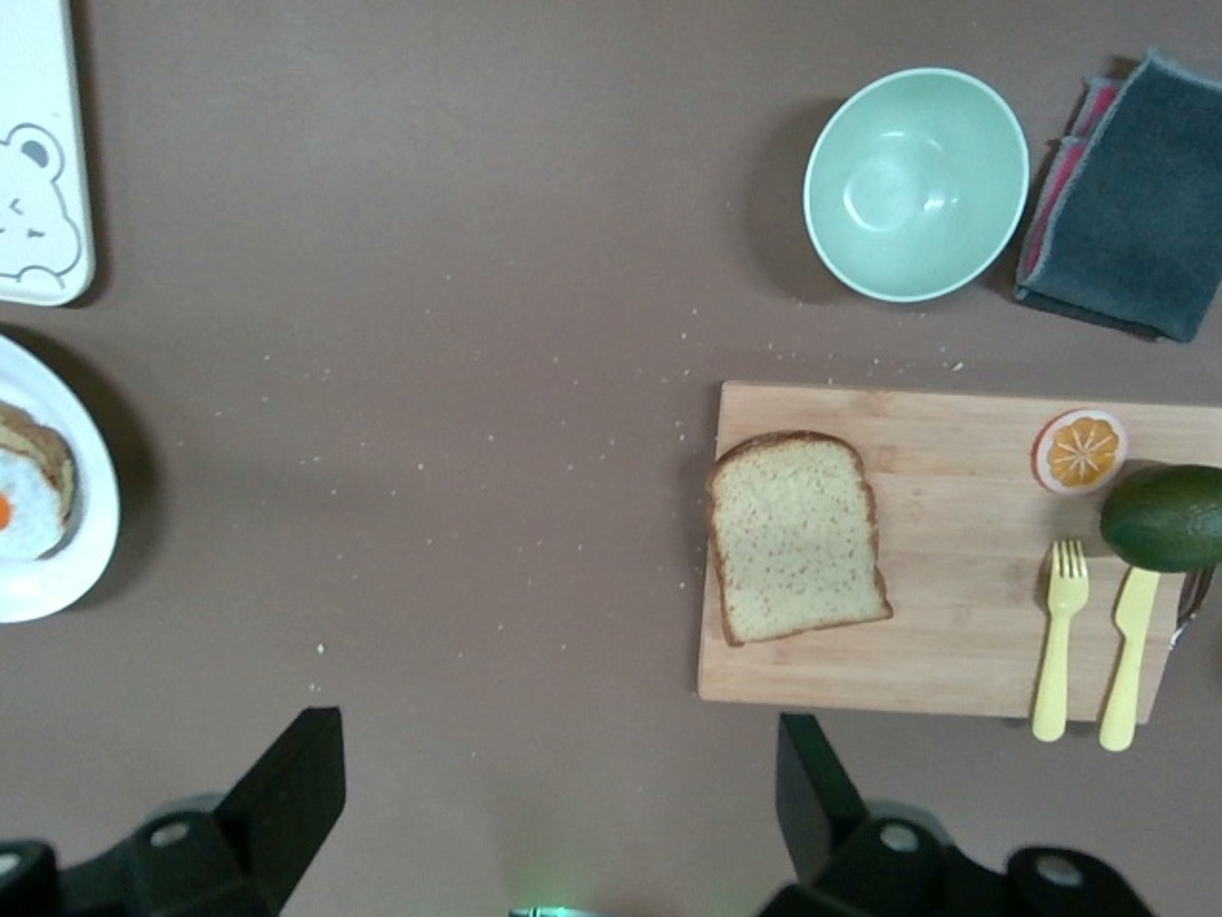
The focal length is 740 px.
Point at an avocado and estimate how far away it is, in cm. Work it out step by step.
Location: (1159, 520)
Endpoints: (1160, 467), (1160, 572)
Size in the image = 572 - 467 = 105 px
True size ≈ 6.4 cm
Distance from the camera = focal length · true size / size in the image = 740 · 6.4 / 105 = 45.1 cm
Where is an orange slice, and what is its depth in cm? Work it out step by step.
Location: (1083, 444)
Endpoints: (1035, 451), (1125, 451)
Size in the image = 1125 - 1035 = 90 px
True size ≈ 5.7 cm
Distance from the camera = focal length · true size / size in the image = 740 · 5.7 / 90 = 46.9 cm
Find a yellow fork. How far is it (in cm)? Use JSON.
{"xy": [1066, 574], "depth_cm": 49.1}
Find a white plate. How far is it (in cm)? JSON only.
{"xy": [35, 587], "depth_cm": 54.6}
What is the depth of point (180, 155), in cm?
46.5
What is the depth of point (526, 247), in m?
0.470
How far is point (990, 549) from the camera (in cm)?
49.9
